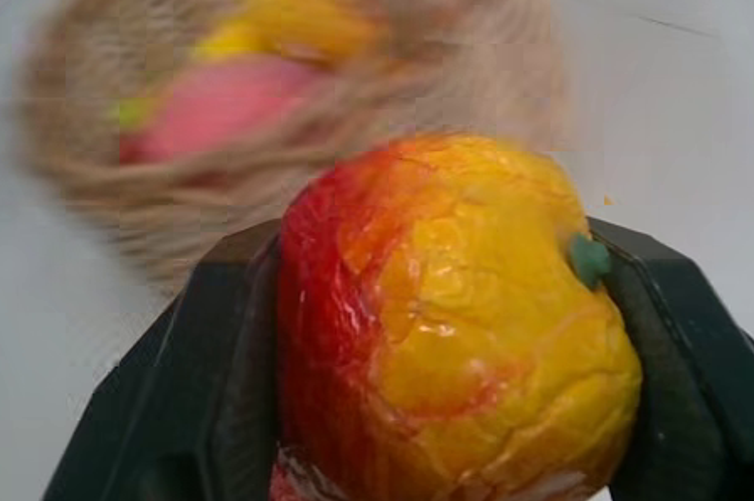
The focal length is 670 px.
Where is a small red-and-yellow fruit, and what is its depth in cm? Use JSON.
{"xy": [448, 332], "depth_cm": 6.5}
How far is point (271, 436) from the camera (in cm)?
7.7
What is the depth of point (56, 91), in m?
0.26
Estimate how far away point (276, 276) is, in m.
0.08
